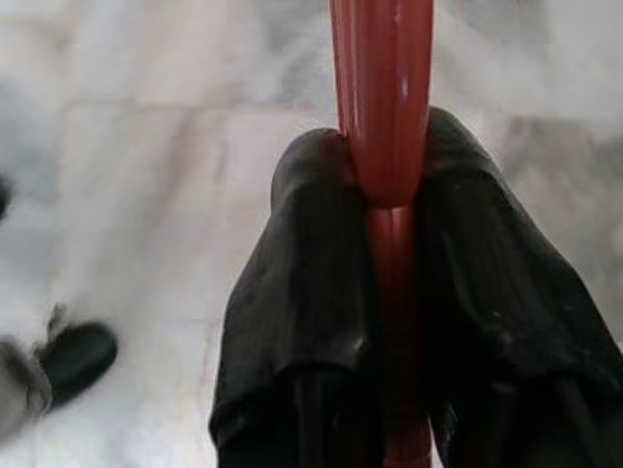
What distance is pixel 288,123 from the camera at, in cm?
around 75.9 centimetres
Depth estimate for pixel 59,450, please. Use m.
around 0.674 metres
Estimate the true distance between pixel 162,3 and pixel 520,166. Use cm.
around 55.2 centimetres
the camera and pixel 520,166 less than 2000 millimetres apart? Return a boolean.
true
